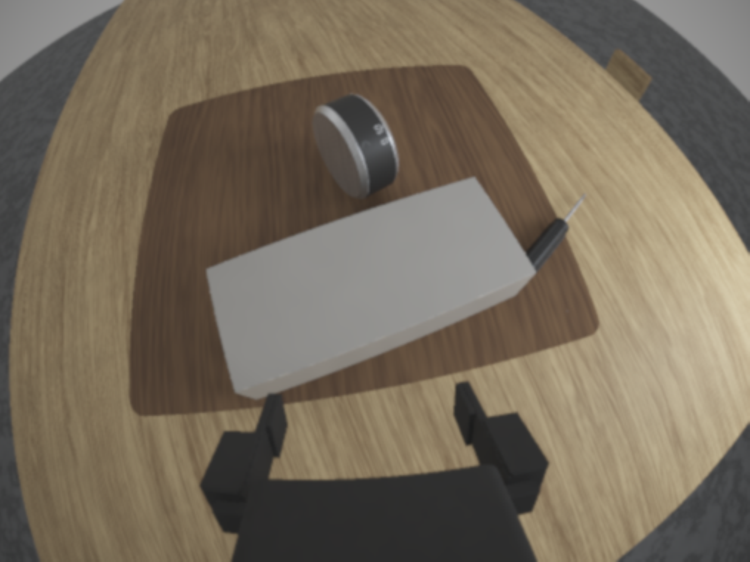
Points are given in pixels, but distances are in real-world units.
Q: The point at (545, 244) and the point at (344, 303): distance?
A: 173 millimeters
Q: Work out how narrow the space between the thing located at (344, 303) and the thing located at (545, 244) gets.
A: 13 millimeters
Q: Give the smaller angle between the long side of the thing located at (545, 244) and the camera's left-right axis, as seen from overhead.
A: 44°
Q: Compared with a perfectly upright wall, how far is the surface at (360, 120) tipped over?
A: 70°
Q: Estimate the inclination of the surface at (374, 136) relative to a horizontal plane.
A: 41°
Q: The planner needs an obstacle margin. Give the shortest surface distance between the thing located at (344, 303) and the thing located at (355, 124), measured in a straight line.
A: 21 millimeters
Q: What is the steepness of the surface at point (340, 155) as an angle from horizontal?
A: 90°
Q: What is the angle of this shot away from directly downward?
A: 24°
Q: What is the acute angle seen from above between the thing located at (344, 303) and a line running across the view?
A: 22°
